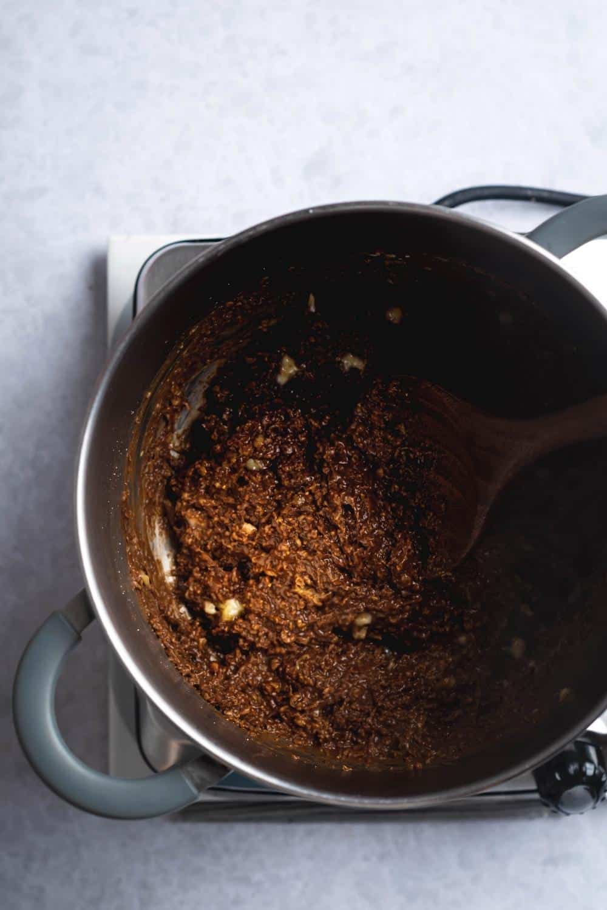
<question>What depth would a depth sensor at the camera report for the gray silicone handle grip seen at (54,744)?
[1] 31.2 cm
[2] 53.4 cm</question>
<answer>2</answer>
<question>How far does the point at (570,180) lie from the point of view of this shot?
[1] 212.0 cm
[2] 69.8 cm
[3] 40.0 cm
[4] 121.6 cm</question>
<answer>2</answer>
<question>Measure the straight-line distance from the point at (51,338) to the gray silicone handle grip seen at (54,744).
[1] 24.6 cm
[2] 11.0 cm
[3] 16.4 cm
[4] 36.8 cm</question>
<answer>1</answer>
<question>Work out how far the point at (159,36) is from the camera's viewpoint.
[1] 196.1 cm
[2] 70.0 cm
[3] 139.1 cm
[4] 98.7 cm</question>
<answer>2</answer>
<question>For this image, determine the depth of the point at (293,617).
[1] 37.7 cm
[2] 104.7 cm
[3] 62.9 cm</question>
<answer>3</answer>
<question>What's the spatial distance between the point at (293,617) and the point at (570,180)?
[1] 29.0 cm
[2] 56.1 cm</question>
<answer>1</answer>
